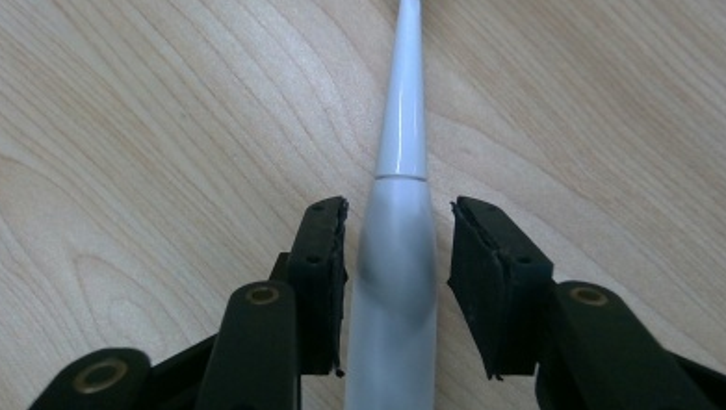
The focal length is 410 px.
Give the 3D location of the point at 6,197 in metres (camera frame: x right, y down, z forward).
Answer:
(-0.124, -0.003, 0.140)

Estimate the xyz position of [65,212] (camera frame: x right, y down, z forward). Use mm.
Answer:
(-102, 3, 138)

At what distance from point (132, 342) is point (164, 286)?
2.1 centimetres

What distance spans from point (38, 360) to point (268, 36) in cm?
13.4

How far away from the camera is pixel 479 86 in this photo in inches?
5.17

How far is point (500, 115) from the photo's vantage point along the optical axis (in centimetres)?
13.0

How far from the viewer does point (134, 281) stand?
0.135m

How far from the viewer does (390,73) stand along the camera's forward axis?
0.347ft

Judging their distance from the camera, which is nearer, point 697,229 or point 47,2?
point 697,229

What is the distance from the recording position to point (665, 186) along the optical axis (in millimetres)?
125

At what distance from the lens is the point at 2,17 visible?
5.74 inches

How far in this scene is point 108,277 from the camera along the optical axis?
13.5 centimetres

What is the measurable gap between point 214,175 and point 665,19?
0.156 m

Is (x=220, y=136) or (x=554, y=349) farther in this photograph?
(x=220, y=136)

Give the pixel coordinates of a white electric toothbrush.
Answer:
(403, 140)

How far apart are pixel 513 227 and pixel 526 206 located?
49 millimetres

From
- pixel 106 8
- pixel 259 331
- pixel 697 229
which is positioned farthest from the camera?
pixel 106 8

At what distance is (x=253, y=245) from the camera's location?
13.3 cm
